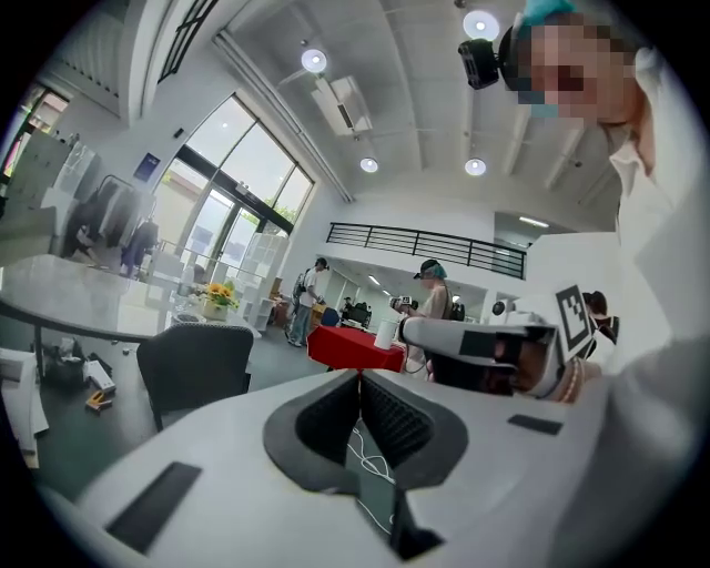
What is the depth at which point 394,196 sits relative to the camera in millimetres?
5265

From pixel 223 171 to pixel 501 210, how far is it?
7404 mm

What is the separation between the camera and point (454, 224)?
14.230 ft

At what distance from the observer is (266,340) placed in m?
2.679

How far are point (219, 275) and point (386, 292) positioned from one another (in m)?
6.506

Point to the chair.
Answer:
[200, 363]

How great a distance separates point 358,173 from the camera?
569.8cm

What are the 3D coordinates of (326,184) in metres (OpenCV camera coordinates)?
(-1.074, -3.474, 5.289)

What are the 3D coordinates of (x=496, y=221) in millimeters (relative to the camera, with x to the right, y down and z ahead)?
(4283, -1947, 4124)

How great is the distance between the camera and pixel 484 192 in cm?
414.5

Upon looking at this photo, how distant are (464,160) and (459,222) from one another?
2001 mm

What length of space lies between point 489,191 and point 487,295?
340.4 centimetres

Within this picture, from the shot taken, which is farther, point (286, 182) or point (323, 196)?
point (323, 196)

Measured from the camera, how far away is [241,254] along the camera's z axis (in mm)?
3685

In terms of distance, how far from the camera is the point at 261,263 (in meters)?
3.292

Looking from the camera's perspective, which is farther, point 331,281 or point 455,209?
point 331,281

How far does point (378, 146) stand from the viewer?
4.514m

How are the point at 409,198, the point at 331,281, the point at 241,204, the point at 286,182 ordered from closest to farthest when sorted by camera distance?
the point at 241,204
the point at 286,182
the point at 409,198
the point at 331,281
